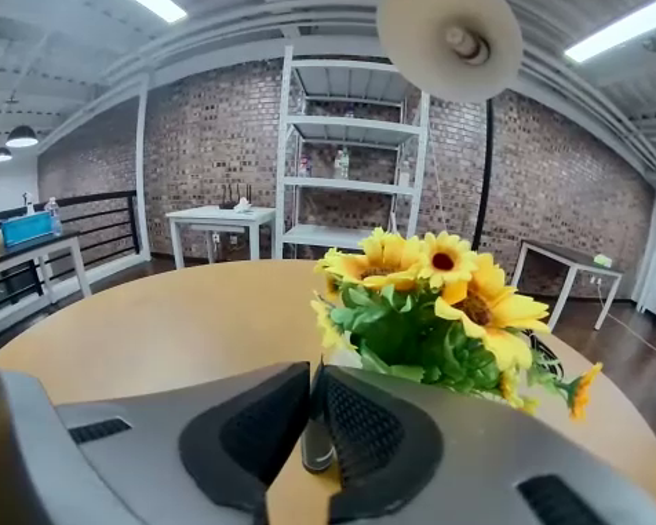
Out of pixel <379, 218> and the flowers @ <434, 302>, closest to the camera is the flowers @ <434, 302>.
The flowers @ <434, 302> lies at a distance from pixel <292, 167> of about 2.16 meters.
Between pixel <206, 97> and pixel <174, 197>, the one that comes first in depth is pixel <206, 97>.
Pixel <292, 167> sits 1.98 meters from the camera.
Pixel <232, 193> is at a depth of 2.13 meters.
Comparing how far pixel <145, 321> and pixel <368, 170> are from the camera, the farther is pixel <368, 170>.
